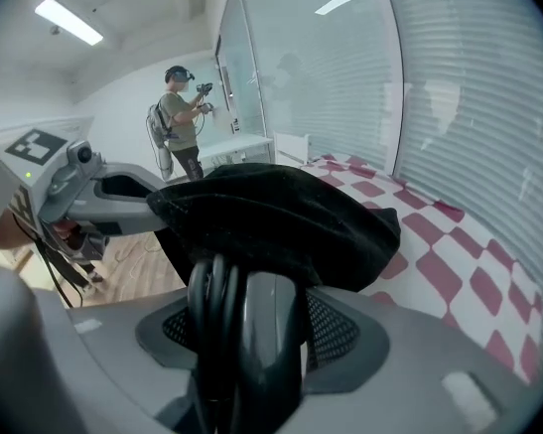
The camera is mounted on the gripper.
What's the depth to the spot at pixel (141, 251)?
A. 10.7 feet
B. 6.8 feet
C. 2.7 feet
D. 4.3 feet
Answer: D. 4.3 feet
Can you tell if the spot at pixel (253, 130) is more than 9 feet away from the camera?
A. Yes
B. No
Answer: B. No
Give the 3D distance separating the spot at pixel (141, 251) and the spot at pixel (242, 104).
A. 6.7 feet
B. 3.9 feet
C. 11.7 feet
Answer: A. 6.7 feet
Which has the larger distance to the camera, the spot at pixel (242, 104) or the spot at pixel (253, 347)?
A. the spot at pixel (242, 104)
B. the spot at pixel (253, 347)
Answer: A. the spot at pixel (242, 104)
Give me the depth of the spot at pixel (142, 145).
A. 6.9 feet
B. 22.8 feet
C. 15.3 feet
D. 10.3 feet
Answer: A. 6.9 feet
What distance separates the spot at pixel (389, 291) from the camera?
A. 0.3 feet
B. 0.5 feet
Answer: B. 0.5 feet
How far off is the spot at pixel (142, 262) from whoever took this picture?
A. 7.4 feet
B. 3.9 feet
Answer: B. 3.9 feet
Please give distance of the spot at pixel (142, 145) from the spot at pixel (389, 291).
A. 40.2 feet
B. 21.6 feet
C. 11.6 feet
Answer: C. 11.6 feet
